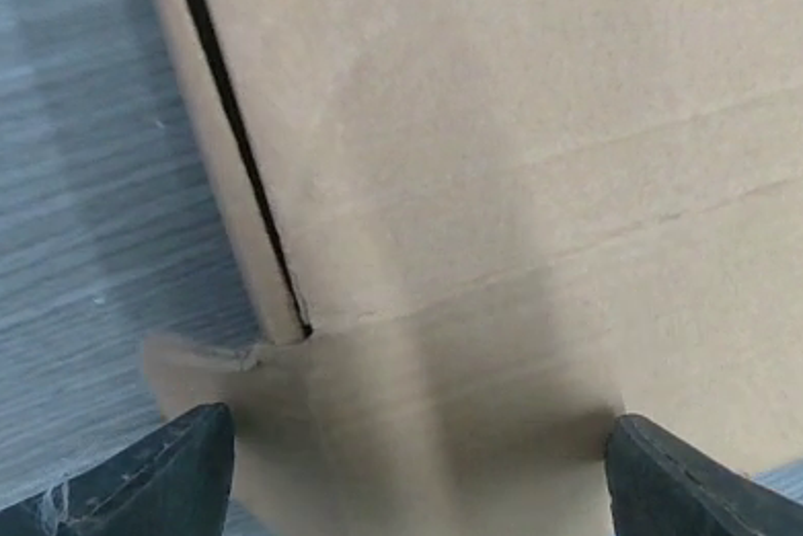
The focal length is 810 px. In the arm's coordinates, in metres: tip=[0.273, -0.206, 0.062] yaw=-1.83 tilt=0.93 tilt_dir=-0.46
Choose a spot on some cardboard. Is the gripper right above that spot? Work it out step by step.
Cardboard: pixel (680, 128)
Going straight down, the gripper lands at: (411, 419)
Error right in the picture ≈ 0.047 m
Error up in the picture ≈ 0.055 m
Picture right, in the arm's axes = (cos(yaw), sin(yaw)) = (cos(-1.83), sin(-1.83)) = (-0.256, -0.967)
Picture up, in the arm's axes = (-sin(yaw), cos(yaw)) = (0.967, -0.256)
Move = error right · picture right + error up · picture up = 0.047 · (-0.256, -0.967) + 0.055 · (0.967, -0.256) = (0.041, -0.060) m
Goal = tip + move = (0.273, -0.206) + (0.041, -0.060) = (0.314, -0.266) m
Distance to move = √(0.041² + (-0.060)²) = 0.073 m
Lined up (within 0.02 m)? 0.073 ≥ 0.02, so no
